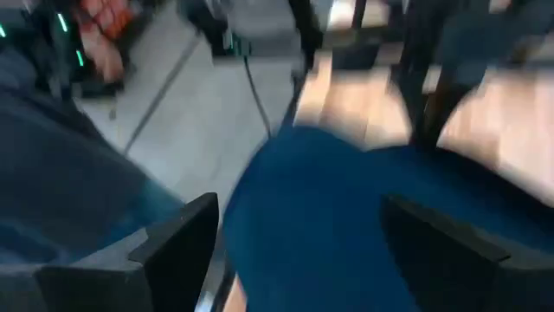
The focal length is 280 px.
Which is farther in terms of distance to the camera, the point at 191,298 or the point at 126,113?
the point at 126,113

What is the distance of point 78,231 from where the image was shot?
0.66 meters

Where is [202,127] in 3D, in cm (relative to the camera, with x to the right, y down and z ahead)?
(-53.4, -20.9, 204.8)

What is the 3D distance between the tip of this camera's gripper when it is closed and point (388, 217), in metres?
0.03

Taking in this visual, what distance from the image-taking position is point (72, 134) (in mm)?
658

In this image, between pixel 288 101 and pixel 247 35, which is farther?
pixel 247 35

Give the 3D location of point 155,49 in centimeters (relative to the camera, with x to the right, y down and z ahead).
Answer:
(-128.3, -113.9, 298.9)

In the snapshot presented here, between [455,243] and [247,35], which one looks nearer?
[455,243]

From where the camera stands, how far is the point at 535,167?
34.8 centimetres

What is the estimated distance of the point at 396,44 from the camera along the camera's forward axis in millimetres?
243

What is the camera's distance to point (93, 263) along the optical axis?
5.6 cm

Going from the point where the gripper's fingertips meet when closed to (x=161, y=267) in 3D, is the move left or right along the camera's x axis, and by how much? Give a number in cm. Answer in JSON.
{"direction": "left", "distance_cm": 3.6}

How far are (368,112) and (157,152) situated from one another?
75.29 inches

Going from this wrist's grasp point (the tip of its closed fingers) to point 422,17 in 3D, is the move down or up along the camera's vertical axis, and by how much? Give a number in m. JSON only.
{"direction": "up", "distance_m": 0.129}

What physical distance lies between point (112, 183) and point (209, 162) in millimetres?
1111

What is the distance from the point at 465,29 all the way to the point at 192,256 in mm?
214

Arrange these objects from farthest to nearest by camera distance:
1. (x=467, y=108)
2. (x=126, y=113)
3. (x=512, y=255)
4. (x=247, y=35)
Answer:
(x=126, y=113)
(x=247, y=35)
(x=467, y=108)
(x=512, y=255)

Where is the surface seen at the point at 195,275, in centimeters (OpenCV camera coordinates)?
(-2.4, 3.5, 8.3)

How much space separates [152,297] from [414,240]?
0.07 meters

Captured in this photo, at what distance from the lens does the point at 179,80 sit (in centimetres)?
249.7

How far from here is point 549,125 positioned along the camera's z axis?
1.207ft

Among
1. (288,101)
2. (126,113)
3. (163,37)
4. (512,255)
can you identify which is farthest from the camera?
(163,37)

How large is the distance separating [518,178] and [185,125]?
2.06 metres

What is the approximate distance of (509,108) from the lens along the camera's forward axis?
398mm

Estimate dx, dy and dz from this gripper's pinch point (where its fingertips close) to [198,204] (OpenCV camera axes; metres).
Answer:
(-0.035, -0.003, -0.018)

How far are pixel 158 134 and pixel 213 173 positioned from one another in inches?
28.67

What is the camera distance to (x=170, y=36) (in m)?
3.01
